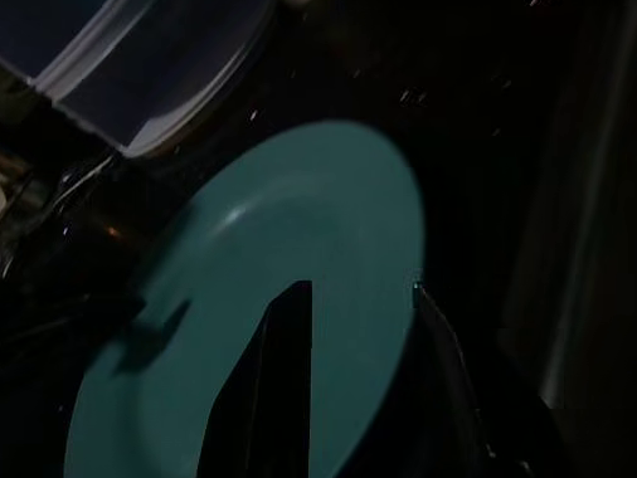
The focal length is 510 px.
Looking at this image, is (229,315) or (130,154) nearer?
(229,315)

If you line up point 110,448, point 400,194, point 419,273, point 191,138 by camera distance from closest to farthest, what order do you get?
point 419,273 → point 400,194 → point 110,448 → point 191,138

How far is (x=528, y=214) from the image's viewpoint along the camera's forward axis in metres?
0.190

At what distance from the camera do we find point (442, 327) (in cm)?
8.9

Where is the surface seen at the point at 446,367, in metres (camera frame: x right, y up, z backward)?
(0.020, -0.020, -0.081)

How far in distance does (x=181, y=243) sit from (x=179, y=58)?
0.260 metres

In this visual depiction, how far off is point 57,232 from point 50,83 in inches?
6.13

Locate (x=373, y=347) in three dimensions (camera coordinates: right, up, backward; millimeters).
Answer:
(17, -33, -158)

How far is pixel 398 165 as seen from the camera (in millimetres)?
203

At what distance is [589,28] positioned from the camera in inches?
8.78

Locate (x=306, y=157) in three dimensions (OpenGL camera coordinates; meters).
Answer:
(-0.006, 0.040, -0.247)

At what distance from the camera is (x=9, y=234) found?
63.2 centimetres

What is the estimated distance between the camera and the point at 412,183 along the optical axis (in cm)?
19.3

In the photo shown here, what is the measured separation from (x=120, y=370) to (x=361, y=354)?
0.546 feet

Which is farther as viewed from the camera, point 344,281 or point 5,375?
point 5,375

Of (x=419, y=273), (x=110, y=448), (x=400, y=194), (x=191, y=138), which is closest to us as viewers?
(x=419, y=273)

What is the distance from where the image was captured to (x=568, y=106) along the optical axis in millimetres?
207

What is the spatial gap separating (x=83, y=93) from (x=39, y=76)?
3.9 cm

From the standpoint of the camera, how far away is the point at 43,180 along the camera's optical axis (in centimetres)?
66.6

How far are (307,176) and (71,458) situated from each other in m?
0.171

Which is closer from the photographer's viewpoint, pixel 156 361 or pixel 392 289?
pixel 392 289

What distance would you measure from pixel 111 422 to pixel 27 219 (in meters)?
0.478

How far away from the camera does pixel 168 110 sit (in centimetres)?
48.9
